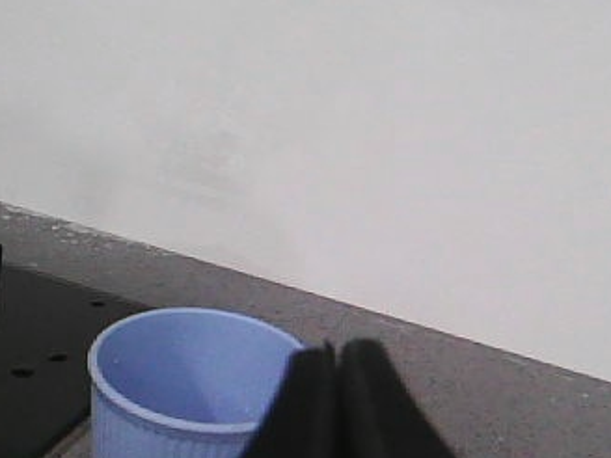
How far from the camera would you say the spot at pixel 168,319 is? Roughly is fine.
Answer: 0.36 metres.
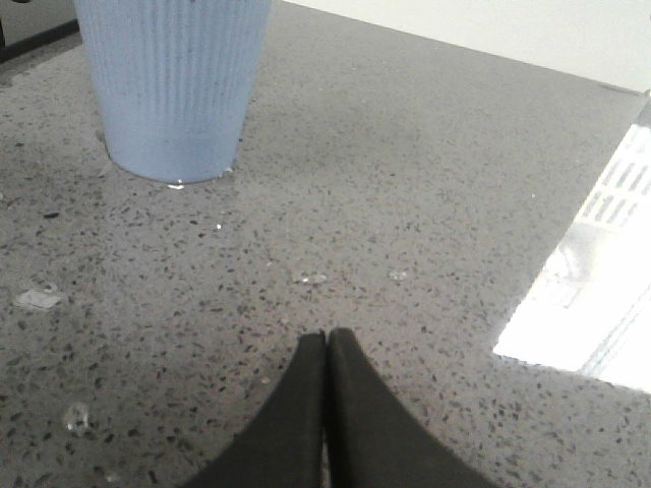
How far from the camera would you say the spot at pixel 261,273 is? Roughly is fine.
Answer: 0.19 metres.
